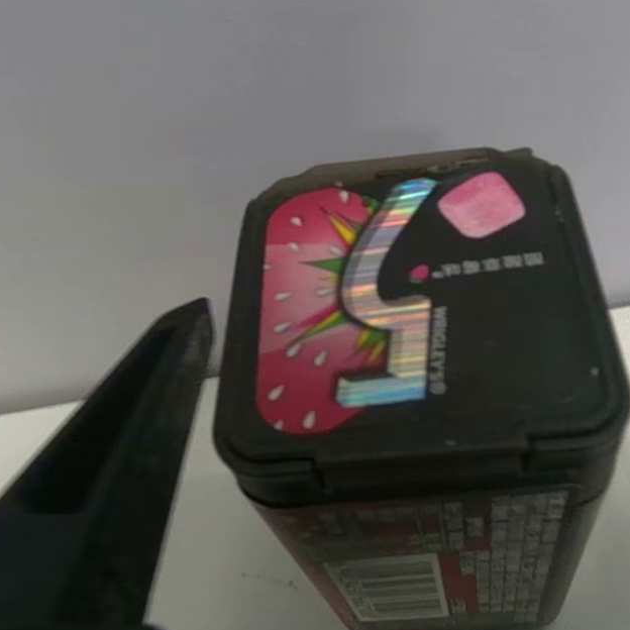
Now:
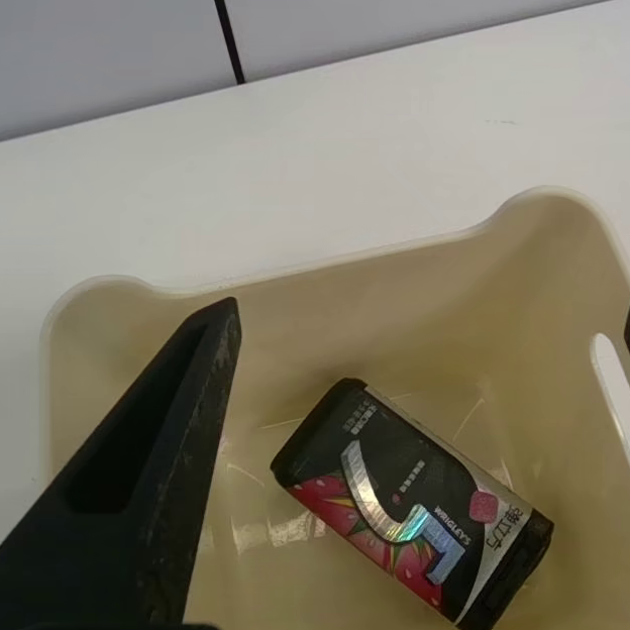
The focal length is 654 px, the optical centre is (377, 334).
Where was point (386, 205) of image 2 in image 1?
out of view
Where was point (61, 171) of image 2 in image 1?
out of view
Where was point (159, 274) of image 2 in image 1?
out of view
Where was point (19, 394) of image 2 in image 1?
out of view
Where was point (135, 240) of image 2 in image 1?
out of view
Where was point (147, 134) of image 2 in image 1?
out of view
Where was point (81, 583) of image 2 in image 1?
on the gripper
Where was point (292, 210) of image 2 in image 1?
out of view
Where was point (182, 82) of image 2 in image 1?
out of view
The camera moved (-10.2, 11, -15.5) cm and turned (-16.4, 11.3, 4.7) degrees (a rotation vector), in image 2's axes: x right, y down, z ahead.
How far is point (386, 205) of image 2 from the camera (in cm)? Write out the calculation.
Same point in image 1: out of view, so can't triangulate
Depth ≈ 28.8 cm
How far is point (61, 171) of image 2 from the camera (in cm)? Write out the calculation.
Same point in image 1: out of view, so can't triangulate
Depth ≈ 28.6 cm
